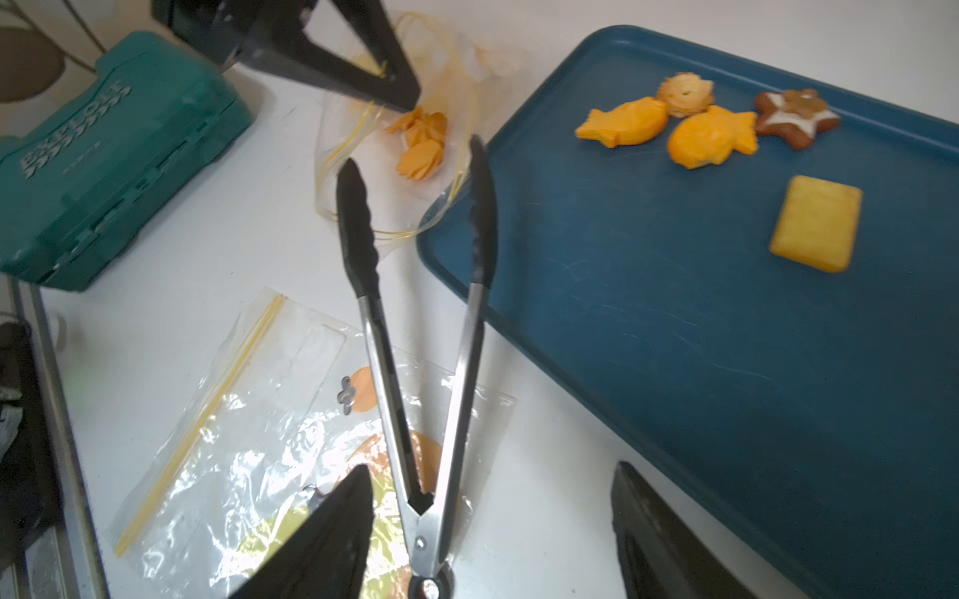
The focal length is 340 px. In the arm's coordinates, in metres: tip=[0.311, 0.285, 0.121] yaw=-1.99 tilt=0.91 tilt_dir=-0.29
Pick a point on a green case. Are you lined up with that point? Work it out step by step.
Green case: at (104, 155)
Where the gripper would land, going straight down: (520, 474)
Error right in the picture ≈ -0.372 m
Error up in the picture ≈ 0.244 m
Picture right, in the arm's axes = (cos(yaw), sin(yaw)) = (cos(-1.99), sin(-1.99)) = (-0.407, -0.913)
Picture up, in the arm's axes = (-sin(yaw), cos(yaw)) = (0.913, -0.407)
Move = error right × picture right + error up × picture up = -0.372 × (-0.407, -0.913) + 0.244 × (0.913, -0.407) = (0.374, 0.240) m
Target = tip + move = (0.311, 0.285) + (0.374, 0.240) = (0.685, 0.525) m
Distance to move = √(0.374² + 0.240²) = 0.444 m
Lined up (within 0.02 m)? 0.444 ≥ 0.02, so no
